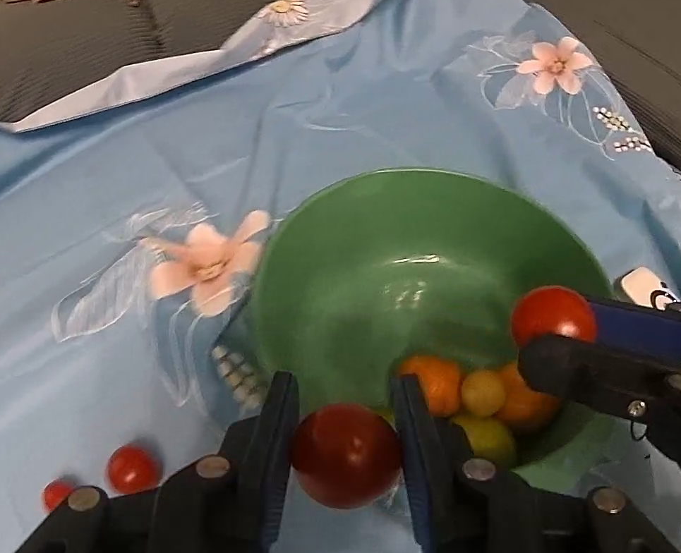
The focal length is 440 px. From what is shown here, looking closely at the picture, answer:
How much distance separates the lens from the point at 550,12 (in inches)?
21.37

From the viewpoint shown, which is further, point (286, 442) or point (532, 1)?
point (532, 1)

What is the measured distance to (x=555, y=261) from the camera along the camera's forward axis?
264mm

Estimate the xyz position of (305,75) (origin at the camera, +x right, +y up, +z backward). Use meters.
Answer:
(-0.042, 0.238, -0.474)

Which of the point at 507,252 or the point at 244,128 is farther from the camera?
the point at 244,128

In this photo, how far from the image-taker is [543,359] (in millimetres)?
109

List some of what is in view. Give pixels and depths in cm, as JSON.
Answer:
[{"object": "blue floral cloth", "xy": [33, 311], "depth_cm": 26.7}, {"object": "yellow-green fruit", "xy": [485, 438], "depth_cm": 21.0}, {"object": "green bowl", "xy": [351, 269], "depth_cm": 30.0}, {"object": "red tomato", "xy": [347, 456], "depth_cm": 9.5}, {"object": "grey sofa", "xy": [668, 29], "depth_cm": 46.9}, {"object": "yellow fruit", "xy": [483, 392], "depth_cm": 21.5}]

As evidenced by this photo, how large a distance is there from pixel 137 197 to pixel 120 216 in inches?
1.08

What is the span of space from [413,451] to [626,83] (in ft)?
2.233

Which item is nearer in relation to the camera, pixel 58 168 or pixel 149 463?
pixel 149 463

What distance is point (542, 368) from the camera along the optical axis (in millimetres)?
110

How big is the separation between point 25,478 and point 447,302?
0.324 m

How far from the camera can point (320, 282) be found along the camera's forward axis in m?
0.284

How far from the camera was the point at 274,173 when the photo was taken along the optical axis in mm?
375

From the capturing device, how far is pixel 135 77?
45.0 cm

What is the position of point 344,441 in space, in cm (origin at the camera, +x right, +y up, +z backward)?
(0.1, -3.9, -9.7)

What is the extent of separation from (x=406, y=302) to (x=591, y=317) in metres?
0.185

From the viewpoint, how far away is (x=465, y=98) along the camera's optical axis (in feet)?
1.773
